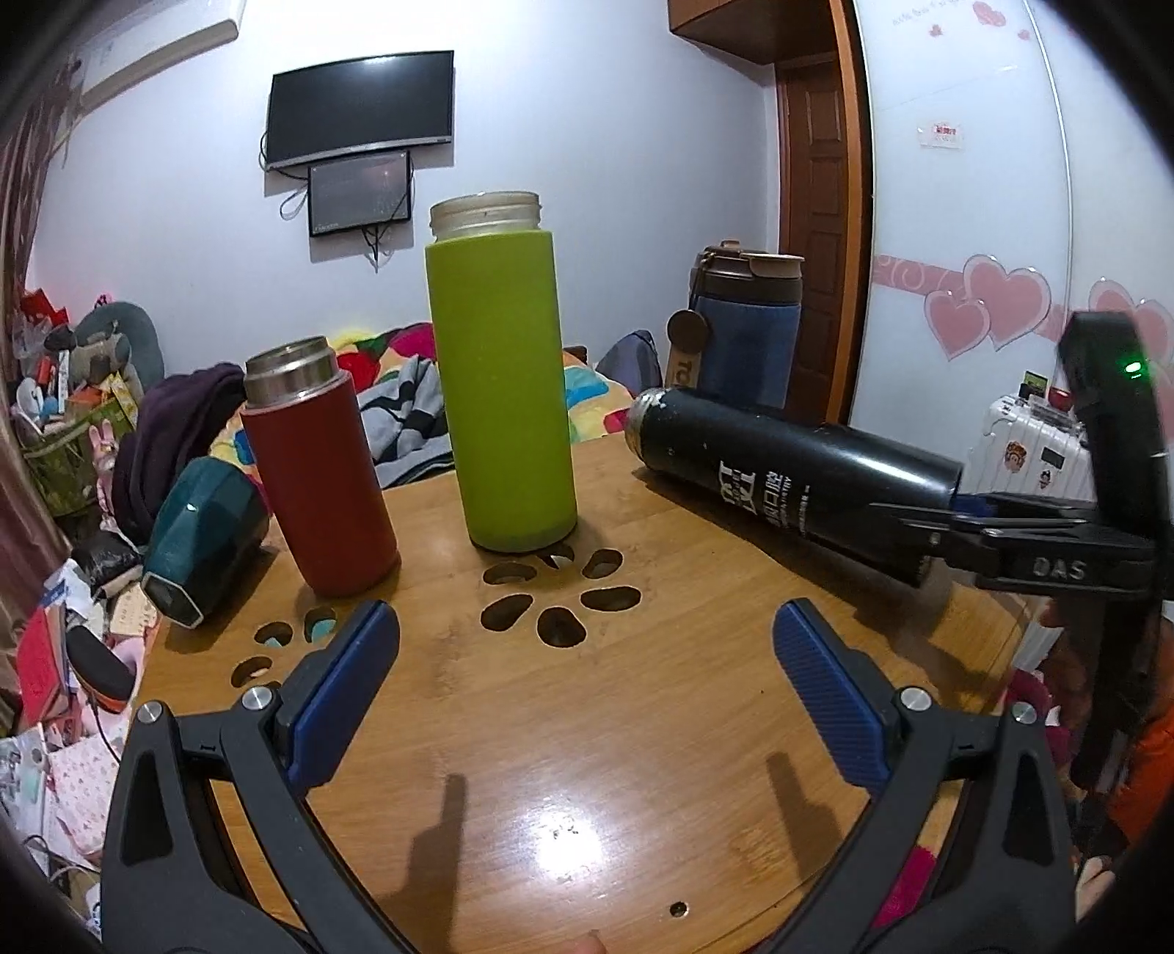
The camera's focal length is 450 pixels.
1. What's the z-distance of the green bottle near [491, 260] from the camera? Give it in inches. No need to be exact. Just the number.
7
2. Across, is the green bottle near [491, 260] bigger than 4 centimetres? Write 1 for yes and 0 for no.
1
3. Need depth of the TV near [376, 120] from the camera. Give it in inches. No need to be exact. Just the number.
45
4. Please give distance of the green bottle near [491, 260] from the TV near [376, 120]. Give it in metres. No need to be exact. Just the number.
1.74
